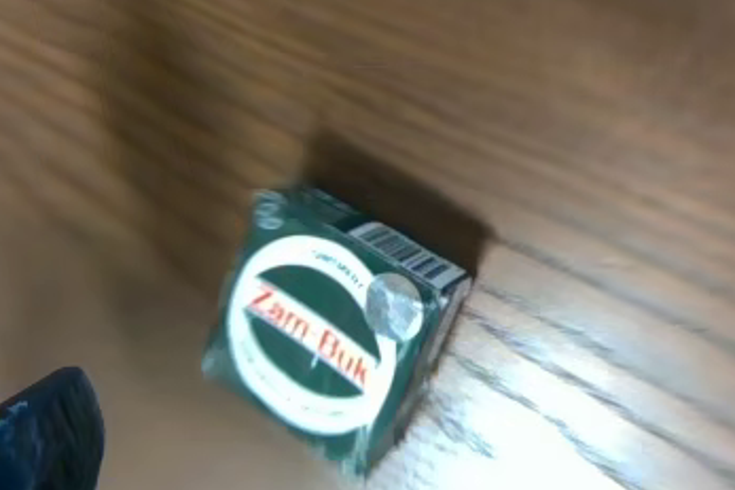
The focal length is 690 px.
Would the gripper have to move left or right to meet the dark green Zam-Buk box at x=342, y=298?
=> Left!
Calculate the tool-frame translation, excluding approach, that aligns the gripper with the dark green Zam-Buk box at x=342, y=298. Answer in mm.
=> You'd move 25 millimetres left and 42 millimetres down.
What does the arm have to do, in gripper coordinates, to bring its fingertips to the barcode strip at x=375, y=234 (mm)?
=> Move 17 millimetres left, 29 millimetres down and 98 millimetres forward.
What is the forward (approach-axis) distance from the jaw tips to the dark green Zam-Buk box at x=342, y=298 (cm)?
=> It's 8.4 centimetres.
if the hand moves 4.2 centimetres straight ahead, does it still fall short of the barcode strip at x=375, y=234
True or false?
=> True
